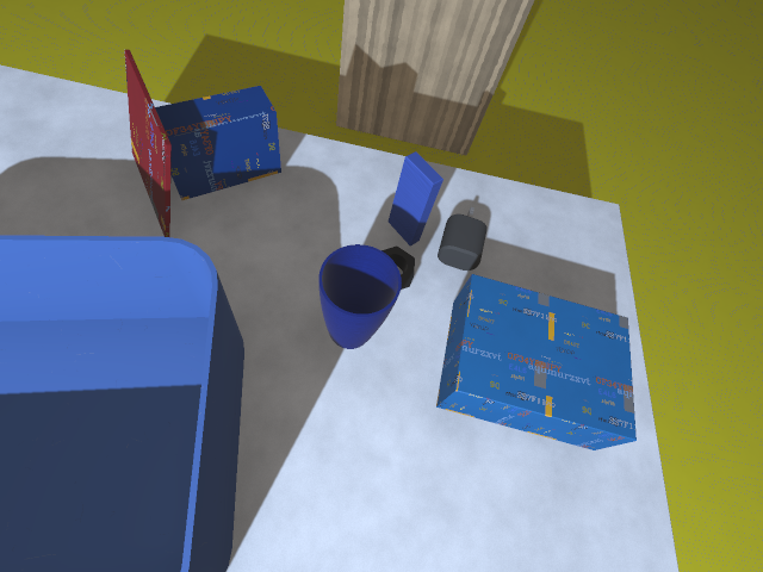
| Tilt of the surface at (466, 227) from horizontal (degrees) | 1 |
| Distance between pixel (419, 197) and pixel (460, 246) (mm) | 67 |
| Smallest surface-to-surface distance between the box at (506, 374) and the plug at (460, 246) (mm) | 38 |
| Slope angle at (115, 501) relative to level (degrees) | 0 |
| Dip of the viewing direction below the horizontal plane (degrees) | 60 |
